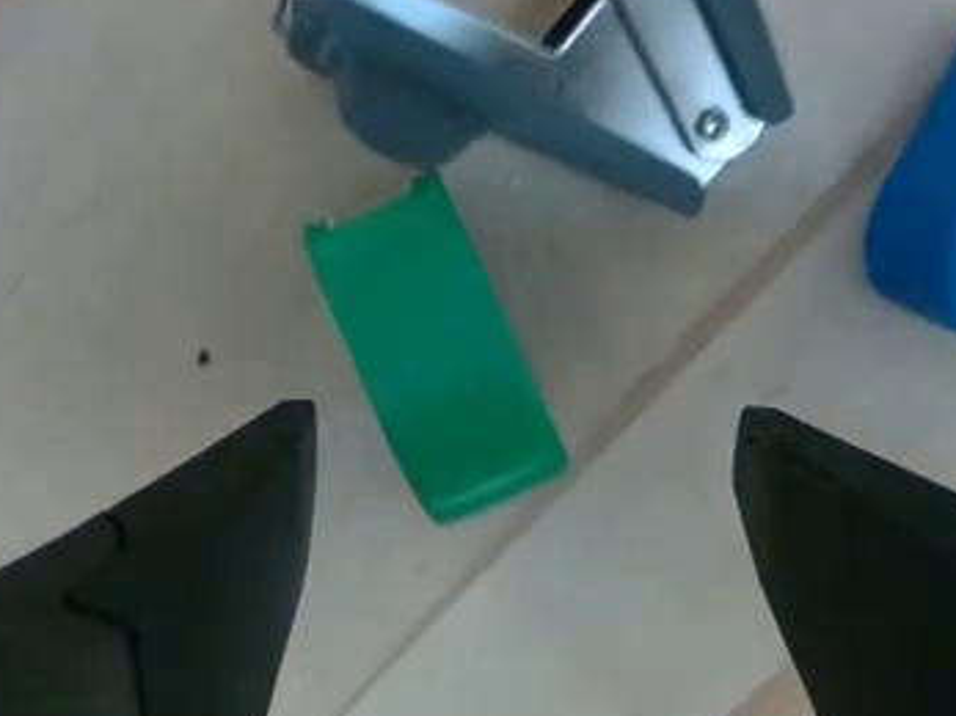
Q: How should the gripper move sideways to line up with the small green block @ (417, 309): to the left or to the right?
A: right
B: left
A: B
Q: If the gripper stays put, must the grey-jawed stapler remover move to the right to align with it?
A: Yes
B: No
A: B
Q: For moving the small green block @ (417, 309) to the grey-jawed stapler remover, state the direction in the image: up or down.
A: down
B: up
A: B
